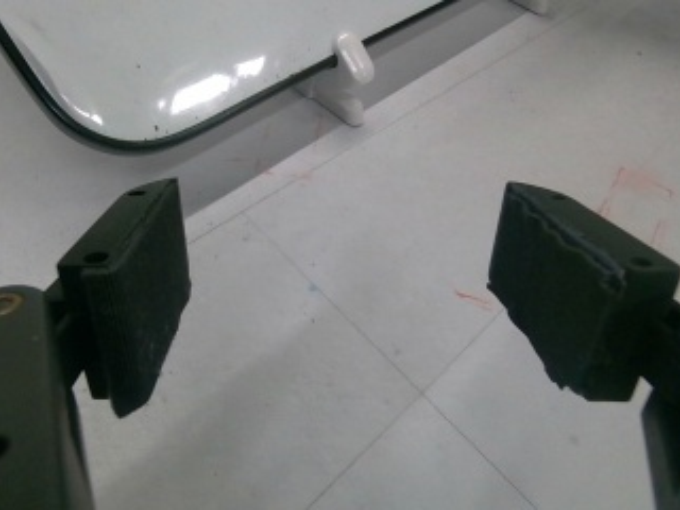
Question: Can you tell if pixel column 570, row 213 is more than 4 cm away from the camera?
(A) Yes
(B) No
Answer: (A) Yes

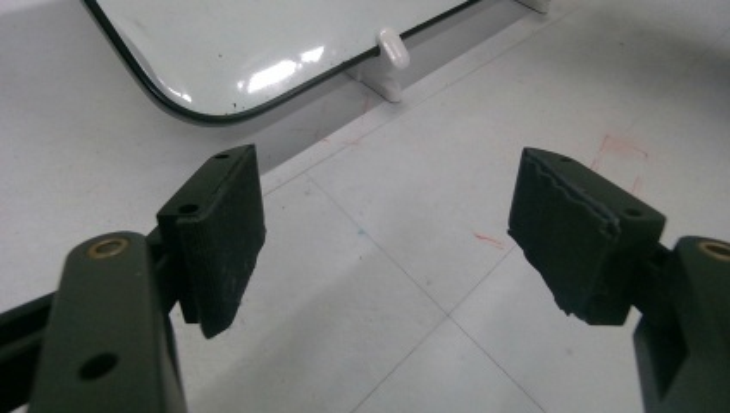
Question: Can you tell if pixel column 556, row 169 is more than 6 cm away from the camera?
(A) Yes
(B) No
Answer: (A) Yes

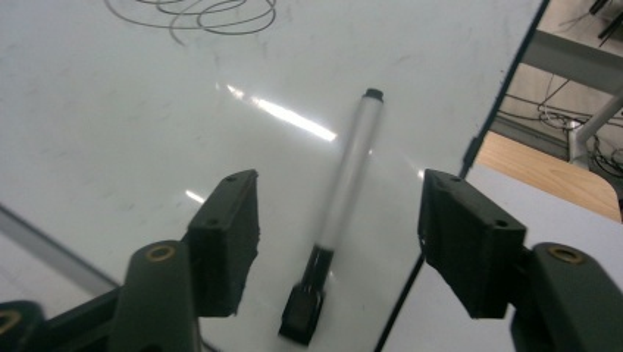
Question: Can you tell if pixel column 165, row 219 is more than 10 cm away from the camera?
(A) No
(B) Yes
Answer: (B) Yes

